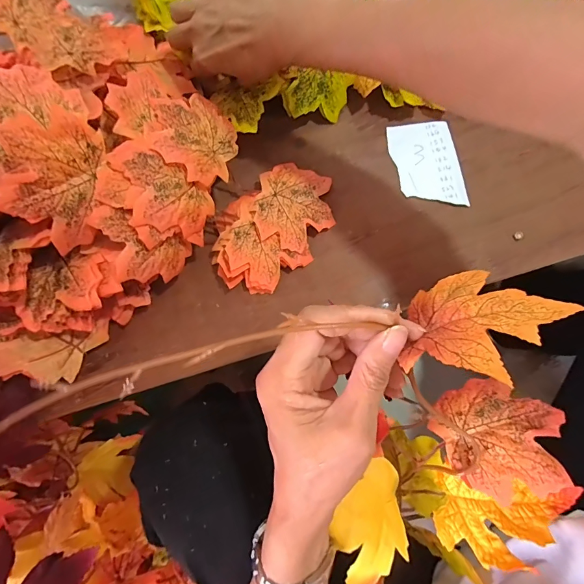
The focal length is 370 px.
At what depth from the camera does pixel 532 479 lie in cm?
21.5

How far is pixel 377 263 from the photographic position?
13.71 inches

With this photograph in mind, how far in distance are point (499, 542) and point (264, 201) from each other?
0.32 m

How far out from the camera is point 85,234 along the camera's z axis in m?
0.28

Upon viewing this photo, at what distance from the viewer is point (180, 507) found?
0.793ft

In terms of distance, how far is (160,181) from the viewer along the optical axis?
0.29m

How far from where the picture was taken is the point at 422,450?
291 millimetres

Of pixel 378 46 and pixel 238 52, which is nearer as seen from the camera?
pixel 378 46

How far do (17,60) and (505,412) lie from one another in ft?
1.59

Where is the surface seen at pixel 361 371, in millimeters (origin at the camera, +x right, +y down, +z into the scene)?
(35, 40, 185)

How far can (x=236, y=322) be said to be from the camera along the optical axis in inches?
13.17

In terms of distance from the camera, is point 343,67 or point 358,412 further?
point 343,67

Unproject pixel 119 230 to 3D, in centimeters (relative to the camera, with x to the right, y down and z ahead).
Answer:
(-13.2, -4.7, 28.0)

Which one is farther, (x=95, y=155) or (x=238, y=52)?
(x=238, y=52)

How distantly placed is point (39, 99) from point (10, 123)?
0.181ft

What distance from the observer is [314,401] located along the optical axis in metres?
0.19

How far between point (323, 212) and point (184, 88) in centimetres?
18.5

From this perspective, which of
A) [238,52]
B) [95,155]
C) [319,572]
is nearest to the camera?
[319,572]

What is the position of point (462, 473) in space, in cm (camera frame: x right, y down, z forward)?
(10.9, 11.6, 23.3)

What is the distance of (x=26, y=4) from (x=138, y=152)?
0.666ft

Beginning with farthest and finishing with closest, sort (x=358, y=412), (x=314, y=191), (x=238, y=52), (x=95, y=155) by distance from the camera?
(x=314, y=191) → (x=238, y=52) → (x=95, y=155) → (x=358, y=412)

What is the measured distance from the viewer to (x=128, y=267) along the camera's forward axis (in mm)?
282

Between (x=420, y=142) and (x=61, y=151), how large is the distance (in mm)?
325
